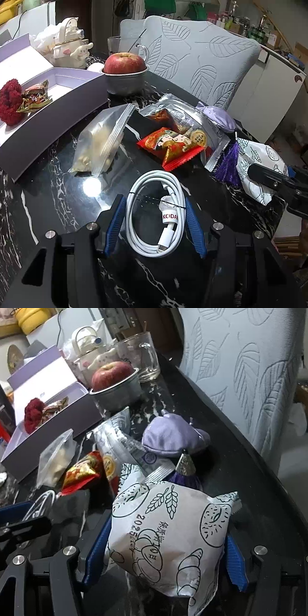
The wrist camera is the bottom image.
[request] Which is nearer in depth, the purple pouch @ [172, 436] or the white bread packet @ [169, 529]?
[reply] the white bread packet
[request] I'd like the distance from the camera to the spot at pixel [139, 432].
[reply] around 25.4 cm
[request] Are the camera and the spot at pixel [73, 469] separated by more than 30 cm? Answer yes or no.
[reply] no
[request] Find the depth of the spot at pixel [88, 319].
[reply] around 84.5 cm
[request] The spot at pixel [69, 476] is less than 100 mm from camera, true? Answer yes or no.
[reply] no
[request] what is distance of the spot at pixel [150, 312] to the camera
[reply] around 282.5 cm
